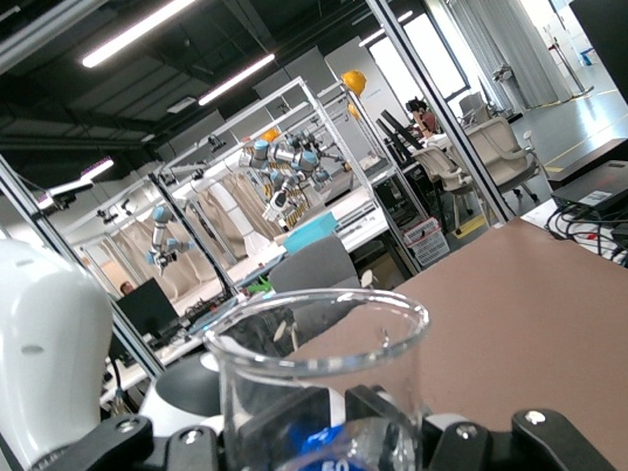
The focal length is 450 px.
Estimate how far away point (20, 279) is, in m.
0.376
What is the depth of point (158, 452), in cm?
10.5
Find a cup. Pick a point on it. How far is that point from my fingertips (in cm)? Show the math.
Where the fingertips would meet: pixel (341, 387), depth ≈ 16.4 cm
Cup: pixel (319, 395), depth ≈ 9.3 cm
Ahead = object depth − fingertip depth = 9.3 − 16.4 = -7.1 cm
Right of the fingertips ≈ 0.0 cm
Down from the fingertips ≈ -2.4 cm
Total distance = √(ahead² + right² + down²) = √((-7.1)² + 0.0² + (-2.4)²) = 7.5 cm
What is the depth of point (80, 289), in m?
0.399
